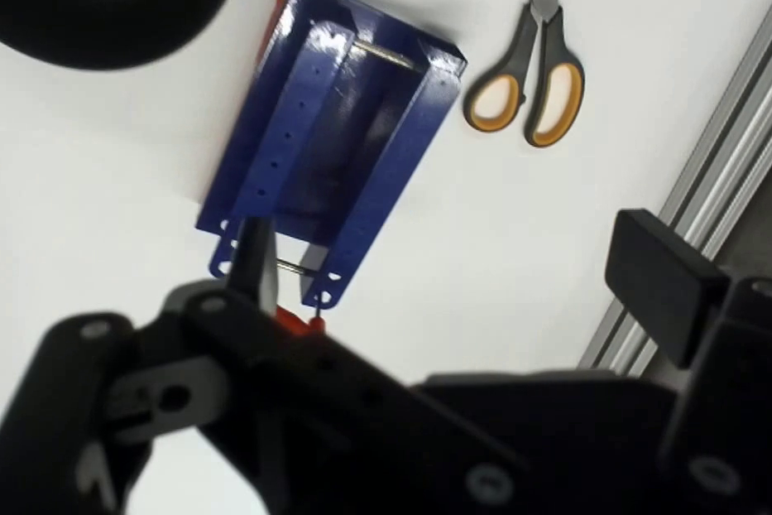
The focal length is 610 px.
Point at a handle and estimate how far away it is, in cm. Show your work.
Location: (557, 56)
Edges: (538, 75), (584, 83)
Size in pixels = √((584 − 538)² + (83 − 75)²) = 47 px
Physical size ≈ 3.8 cm
Depth = focal length × physical size / size in pixels = 610 × 3.8 / 47 = 49.3 cm
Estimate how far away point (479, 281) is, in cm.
58.7
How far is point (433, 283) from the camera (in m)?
0.584
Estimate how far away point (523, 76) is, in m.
0.470
